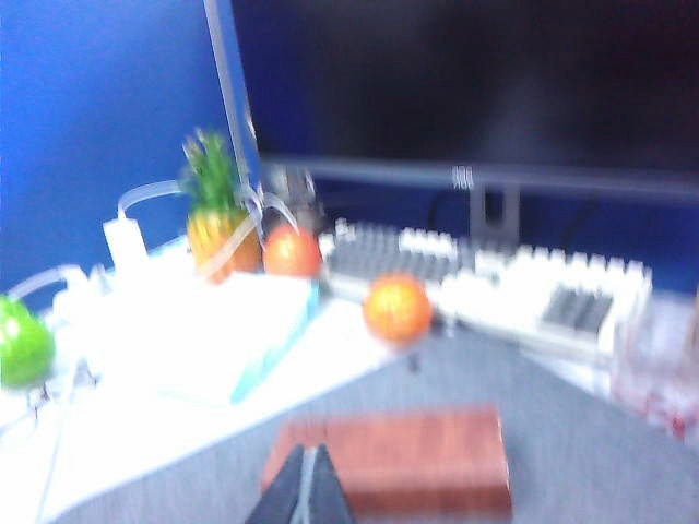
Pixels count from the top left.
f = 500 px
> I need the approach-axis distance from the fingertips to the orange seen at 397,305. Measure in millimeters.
360
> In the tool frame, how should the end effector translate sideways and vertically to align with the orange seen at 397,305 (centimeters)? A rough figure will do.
right 4, down 23
